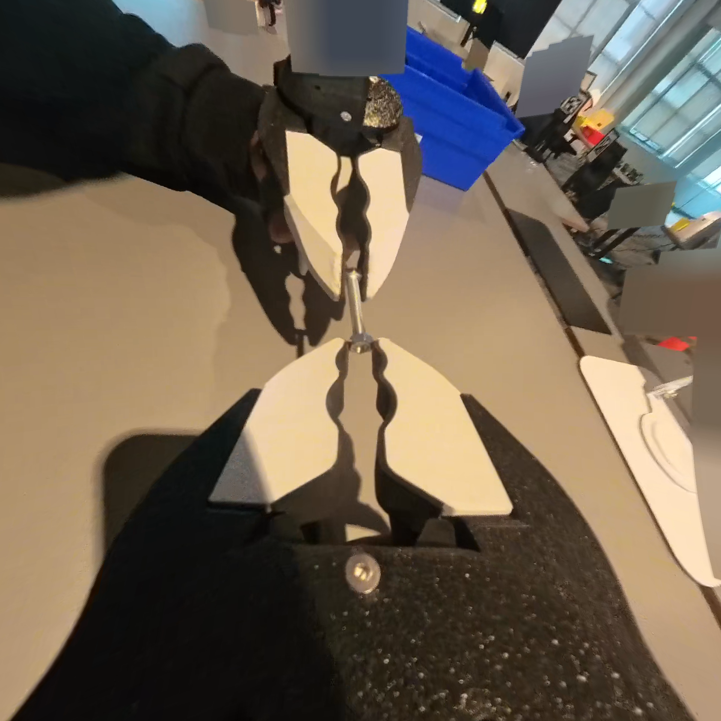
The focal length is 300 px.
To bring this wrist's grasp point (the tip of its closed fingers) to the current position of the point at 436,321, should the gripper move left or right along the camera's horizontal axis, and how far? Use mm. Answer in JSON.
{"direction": "right", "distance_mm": 75}

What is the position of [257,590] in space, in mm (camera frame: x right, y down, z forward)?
(-16, 35, 46)

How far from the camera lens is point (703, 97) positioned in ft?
15.54

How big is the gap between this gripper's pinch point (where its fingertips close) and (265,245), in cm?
16.9

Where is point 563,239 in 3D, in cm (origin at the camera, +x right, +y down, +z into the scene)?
(37.5, -22.3, 55.8)

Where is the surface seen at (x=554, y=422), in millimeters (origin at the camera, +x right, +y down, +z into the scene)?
(184, 59, 288)

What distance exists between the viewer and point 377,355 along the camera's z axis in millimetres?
113

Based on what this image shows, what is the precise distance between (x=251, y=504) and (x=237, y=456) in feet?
0.04

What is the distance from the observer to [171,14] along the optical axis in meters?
0.41

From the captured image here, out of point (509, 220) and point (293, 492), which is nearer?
point (293, 492)

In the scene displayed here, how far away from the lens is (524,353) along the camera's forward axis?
0.33 meters

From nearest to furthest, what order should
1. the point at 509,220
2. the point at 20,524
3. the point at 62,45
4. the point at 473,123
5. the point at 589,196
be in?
1. the point at 20,524
2. the point at 62,45
3. the point at 473,123
4. the point at 509,220
5. the point at 589,196

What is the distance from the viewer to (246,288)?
0.23 meters

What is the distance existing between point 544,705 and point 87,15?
35.8cm

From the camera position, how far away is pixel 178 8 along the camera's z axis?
42.5 centimetres

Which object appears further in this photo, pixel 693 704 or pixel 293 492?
pixel 693 704

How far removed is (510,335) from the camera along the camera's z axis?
33.4 cm

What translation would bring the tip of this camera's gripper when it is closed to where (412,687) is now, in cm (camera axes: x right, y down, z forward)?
(0.7, 5.2, -10.5)

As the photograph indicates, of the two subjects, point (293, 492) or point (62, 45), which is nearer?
point (293, 492)

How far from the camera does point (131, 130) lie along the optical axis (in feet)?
0.73

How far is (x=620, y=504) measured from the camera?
10.52 inches

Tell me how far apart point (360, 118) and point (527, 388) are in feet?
0.87

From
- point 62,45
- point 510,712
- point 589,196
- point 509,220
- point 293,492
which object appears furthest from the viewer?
point 589,196

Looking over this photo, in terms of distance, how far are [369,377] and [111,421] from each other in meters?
0.16

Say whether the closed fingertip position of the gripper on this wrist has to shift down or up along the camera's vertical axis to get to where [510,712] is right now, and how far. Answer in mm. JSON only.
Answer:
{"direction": "down", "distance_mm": 53}

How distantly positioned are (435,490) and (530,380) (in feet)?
0.94

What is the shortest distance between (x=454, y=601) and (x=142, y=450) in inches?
6.59
